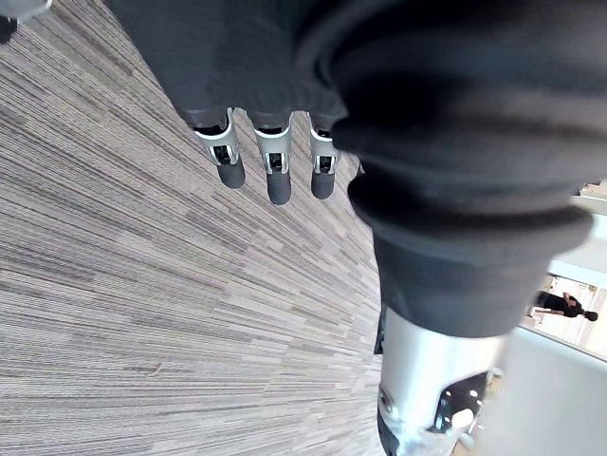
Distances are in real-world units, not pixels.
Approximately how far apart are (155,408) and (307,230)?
26.51 inches

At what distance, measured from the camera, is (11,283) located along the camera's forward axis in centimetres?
47.2

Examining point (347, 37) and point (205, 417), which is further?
point (205, 417)

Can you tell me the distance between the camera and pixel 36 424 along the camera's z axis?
563mm

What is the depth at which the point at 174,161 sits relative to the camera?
1.961 ft

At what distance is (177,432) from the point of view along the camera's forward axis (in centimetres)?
85.5

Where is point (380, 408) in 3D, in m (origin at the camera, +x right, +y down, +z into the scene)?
(0.029, 0.070, 0.116)

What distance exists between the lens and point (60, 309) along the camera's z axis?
53.6cm

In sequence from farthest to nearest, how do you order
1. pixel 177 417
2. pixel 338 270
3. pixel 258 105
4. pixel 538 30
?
1. pixel 338 270
2. pixel 177 417
3. pixel 258 105
4. pixel 538 30

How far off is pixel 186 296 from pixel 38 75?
1.673 feet

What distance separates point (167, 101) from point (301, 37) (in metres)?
0.61

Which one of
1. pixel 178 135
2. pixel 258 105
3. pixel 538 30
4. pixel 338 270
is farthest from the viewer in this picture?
pixel 338 270

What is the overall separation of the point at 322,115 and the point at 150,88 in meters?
0.59

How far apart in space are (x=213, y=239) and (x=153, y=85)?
355 mm

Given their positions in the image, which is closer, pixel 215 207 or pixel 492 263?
pixel 492 263

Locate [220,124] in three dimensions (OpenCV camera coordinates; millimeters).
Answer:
(-33, -42, 105)

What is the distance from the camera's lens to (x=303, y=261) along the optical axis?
102.0 cm

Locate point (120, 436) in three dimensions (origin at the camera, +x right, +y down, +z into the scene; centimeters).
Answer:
(-48.0, 50.5, 71.9)

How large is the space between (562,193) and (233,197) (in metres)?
0.73

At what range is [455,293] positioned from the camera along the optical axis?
7.0 cm

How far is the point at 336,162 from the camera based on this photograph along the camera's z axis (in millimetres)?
151

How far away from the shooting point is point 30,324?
50.9 cm

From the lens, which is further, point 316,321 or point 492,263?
point 316,321
